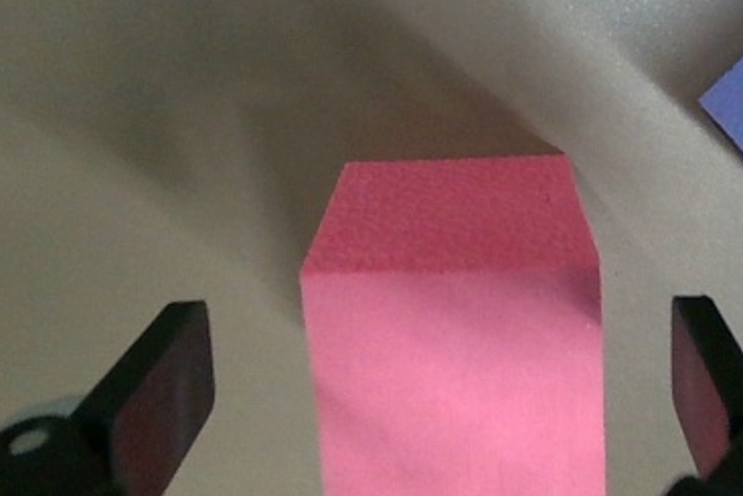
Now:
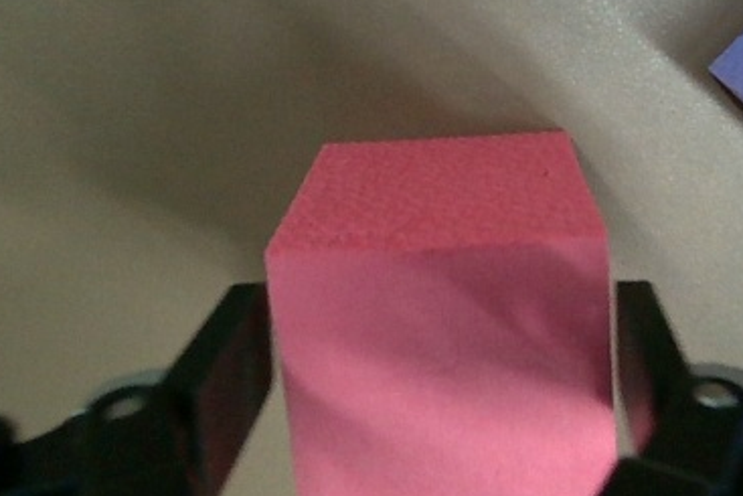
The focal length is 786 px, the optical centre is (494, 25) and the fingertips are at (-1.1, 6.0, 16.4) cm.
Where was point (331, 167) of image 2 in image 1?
[353, 187]
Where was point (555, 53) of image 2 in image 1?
[556, 81]
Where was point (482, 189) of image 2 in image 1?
[490, 213]
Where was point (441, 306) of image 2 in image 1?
[453, 323]
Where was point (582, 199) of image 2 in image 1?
[579, 226]
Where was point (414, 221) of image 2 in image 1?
[430, 245]
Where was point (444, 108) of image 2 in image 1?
[449, 117]
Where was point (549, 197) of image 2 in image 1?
[550, 223]
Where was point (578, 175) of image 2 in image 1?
[576, 201]
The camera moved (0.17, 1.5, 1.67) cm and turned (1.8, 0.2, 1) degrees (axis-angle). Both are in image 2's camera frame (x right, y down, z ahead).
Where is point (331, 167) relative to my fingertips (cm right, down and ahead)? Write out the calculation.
Match in image 1: (353, 187)
Lens distortion: small
Corrected for the turn = (353, 187) rotated by (-1.8, -0.2, -1) degrees = (352, 216)
Shift in y = 216 - 167 = 49 px
Pixels from centre = 216 - 25 = 191 px
Depth = (focal length * move down - pixels from centre * move ahead) / shift = (786 * 1.5 - 191 * 1.67) / 49 = (1179 - 318.97) / 49 = 860.03 / 49 = 17.6 cm
Right of the camera = (x - centre x) * depth / focal length = (331 - 494) * 17.6 / 786 = -3.6 cm
Down from the camera = (y - centre y) * depth / focal length = (167 - 25) * 17.6 / 786 = 3.2 cm
From the fingertips = (right, down, depth) - fingertips = (-3.6, 3.2, 17.6) - (-1.1, 6.0, 16.4) = (-2.5, -2.8, 1.2) cm
Would closing now pinch that exact spot? no
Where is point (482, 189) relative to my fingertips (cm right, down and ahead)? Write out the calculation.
Match in image 1: (490, 213)
Lens distortion: small
Corrected for the turn = (490, 213) rotated by (-1.8, -0.2, -1) degrees = (491, 239)
Shift in y = 239 - 189 = 50 px
Pixels from centre = 239 - 25 = 214 px
Depth = (focal length * move down - pixels from centre * move ahead) / shift = (786 * 1.5 - 214 * 1.67) / 50 = (1179 - 357.38) / 50 = 821.62 / 50 = 16.4 cm
Right of the camera = (x - centre x) * depth / focal length = (482 - 494) * 16.4 / 786 = -0.3 cm
Down from the camera = (y - centre y) * depth / focal length = (189 - 25) * 16.4 / 786 = 3.4 cm
From the fingertips = (right, down, depth) - fingertips = (-0.3, 3.4, 16.4) - (-1.1, 6.0, 16.4) = (0.8, -2.6, 0.0) cm
Would closing now pinch that exact spot? no
